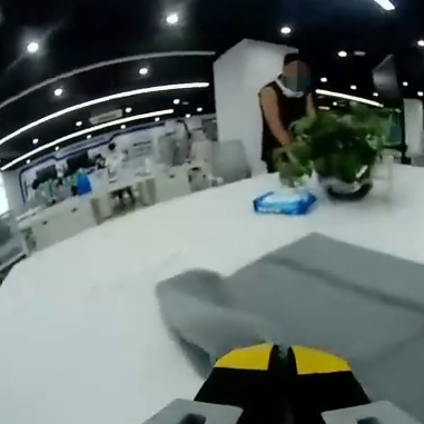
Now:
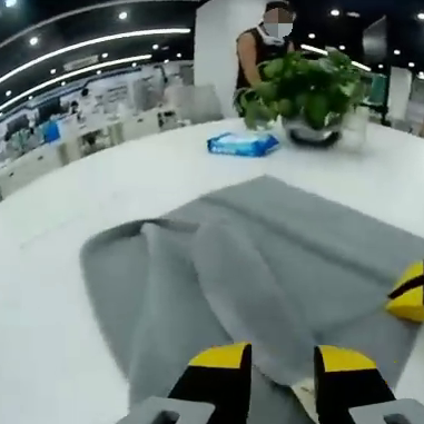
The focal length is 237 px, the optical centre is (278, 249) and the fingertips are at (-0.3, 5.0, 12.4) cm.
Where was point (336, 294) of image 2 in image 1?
[388, 325]
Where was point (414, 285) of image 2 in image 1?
out of view
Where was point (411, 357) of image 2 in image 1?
out of view
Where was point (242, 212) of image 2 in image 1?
[302, 268]
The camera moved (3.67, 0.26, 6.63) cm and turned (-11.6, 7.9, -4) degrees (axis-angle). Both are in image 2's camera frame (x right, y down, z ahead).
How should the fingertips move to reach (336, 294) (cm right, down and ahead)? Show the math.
Same point in image 1: (388, 325)
Lens distortion: too large to triangulate
Depth ≈ 21.8 cm
Right of the camera ≈ 5.5 cm
Down from the camera ≈ 4.3 cm
Offset = (right, down, depth) - fingertips = (5.5, 4.3, 21.8) - (-0.3, 5.0, 12.4) = (5.8, -0.7, 9.4) cm
Between the fingers? no
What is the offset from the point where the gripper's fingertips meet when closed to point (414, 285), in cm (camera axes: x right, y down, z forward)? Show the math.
Same point in image 1: out of view, so can't triangulate
Depth ≈ 18.3 cm
Right of the camera ≈ 12.0 cm
Down from the camera ≈ 3.2 cm
Offset = (right, down, depth) - fingertips = (12.0, 3.2, 18.3) - (-0.3, 5.0, 12.4) = (12.3, -1.8, 5.9) cm
Between the fingers? no
